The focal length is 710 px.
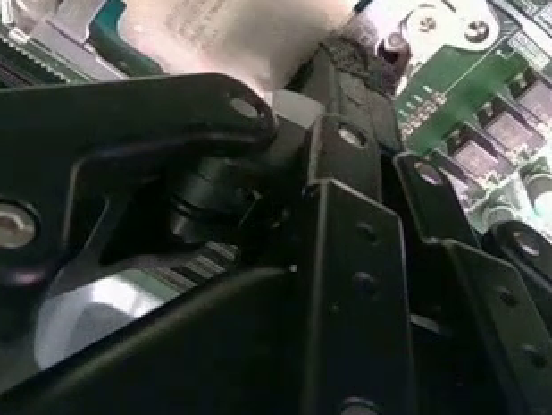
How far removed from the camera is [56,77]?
6.60 inches

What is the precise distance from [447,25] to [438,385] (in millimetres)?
90

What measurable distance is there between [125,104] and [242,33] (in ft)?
0.196

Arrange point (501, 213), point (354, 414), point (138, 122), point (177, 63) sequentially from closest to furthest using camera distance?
point (354, 414) < point (138, 122) < point (177, 63) < point (501, 213)

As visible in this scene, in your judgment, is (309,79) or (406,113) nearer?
(309,79)

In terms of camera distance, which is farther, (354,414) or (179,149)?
(179,149)

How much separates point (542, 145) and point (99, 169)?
123 mm

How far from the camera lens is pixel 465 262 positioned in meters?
0.098

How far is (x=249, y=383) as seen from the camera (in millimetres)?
73

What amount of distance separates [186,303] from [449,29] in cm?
9.9

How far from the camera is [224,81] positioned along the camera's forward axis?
0.372 ft

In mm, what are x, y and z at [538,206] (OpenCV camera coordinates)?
(65, 0, 176)

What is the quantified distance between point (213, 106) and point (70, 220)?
0.036m

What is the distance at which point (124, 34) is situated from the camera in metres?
0.152

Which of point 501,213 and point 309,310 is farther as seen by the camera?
point 501,213

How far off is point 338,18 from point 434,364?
8.4 cm

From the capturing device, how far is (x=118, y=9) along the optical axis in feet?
0.488

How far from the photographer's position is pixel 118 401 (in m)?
0.065

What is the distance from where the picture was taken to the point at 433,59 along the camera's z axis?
0.160 meters

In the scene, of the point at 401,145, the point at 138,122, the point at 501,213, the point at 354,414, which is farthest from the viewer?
the point at 501,213

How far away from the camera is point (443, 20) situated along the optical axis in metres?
0.149

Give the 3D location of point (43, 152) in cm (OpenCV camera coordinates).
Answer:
(-2.7, -0.6, 8.2)

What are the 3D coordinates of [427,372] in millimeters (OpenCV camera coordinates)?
(18, 19, 86)
